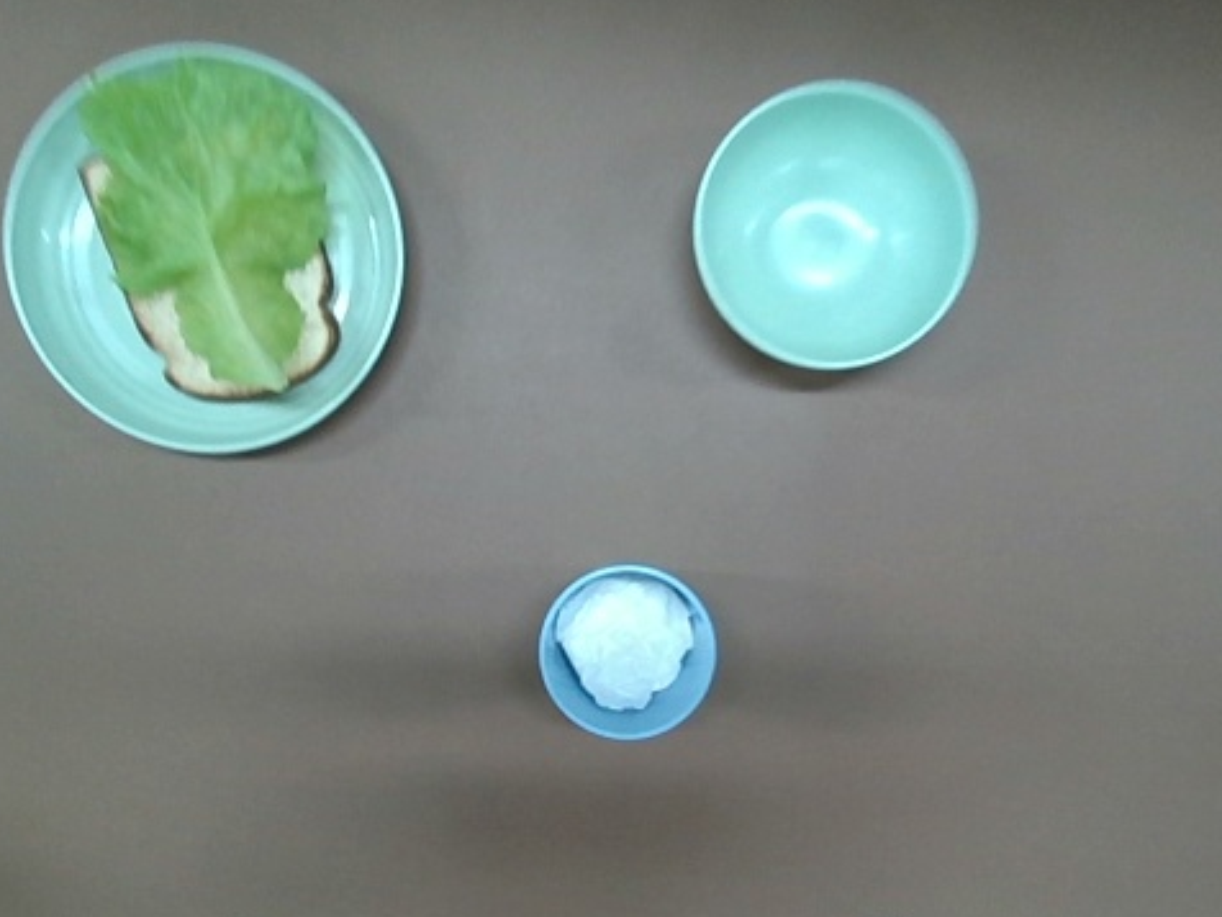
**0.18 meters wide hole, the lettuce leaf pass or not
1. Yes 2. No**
1.

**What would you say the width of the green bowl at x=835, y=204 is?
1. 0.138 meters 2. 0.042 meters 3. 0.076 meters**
1.

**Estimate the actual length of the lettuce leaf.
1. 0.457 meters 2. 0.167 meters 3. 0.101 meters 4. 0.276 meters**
2.

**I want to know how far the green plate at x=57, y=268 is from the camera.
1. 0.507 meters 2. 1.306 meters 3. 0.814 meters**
1.

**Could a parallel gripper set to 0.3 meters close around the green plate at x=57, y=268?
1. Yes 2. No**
1.

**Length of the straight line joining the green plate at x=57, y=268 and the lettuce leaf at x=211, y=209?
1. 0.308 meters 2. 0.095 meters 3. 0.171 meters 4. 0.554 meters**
2.

